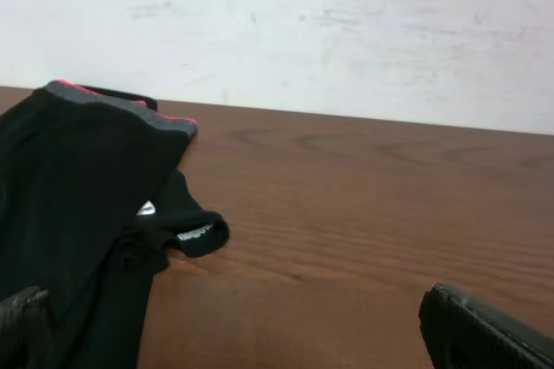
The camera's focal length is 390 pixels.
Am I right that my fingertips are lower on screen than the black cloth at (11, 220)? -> Yes.
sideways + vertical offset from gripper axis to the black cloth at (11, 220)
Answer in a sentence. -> The gripper should go 18.5cm to the left and 10.4cm down.
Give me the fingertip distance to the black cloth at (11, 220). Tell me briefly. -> approx 28.6cm
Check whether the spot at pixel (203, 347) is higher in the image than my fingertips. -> No.
